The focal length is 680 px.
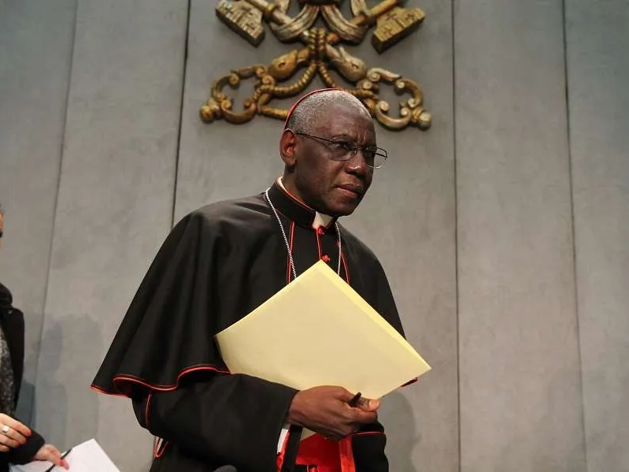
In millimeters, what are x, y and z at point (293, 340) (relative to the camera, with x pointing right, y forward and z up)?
(-45, 1451, -222)

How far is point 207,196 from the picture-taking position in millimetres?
3351

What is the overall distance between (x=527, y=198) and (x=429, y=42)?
0.95m

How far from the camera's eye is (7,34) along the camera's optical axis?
3.58m

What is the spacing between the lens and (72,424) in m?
3.09

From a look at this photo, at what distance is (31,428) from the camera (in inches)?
121

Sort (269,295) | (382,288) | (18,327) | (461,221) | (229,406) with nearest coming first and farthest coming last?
(229,406), (269,295), (382,288), (18,327), (461,221)

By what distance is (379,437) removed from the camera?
183 centimetres

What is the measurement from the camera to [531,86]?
11.5 feet

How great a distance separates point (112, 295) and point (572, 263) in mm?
2196

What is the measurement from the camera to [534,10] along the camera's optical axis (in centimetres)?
359

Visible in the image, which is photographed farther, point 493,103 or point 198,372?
point 493,103

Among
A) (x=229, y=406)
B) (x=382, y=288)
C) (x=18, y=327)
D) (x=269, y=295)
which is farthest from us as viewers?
(x=18, y=327)

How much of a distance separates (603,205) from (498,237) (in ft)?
1.83

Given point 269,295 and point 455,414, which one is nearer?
point 269,295

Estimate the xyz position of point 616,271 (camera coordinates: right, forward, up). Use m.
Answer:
(1.46, 3.30, -0.17)

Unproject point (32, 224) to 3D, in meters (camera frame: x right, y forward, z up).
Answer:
(-1.39, 3.36, 0.05)

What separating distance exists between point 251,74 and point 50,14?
1.14 metres

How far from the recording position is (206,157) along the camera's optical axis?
3.40 metres

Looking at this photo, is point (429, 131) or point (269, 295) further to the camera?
point (429, 131)

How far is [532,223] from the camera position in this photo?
333 centimetres

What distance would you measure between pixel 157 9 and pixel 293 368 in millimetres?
2655

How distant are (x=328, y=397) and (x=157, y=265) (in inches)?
23.6
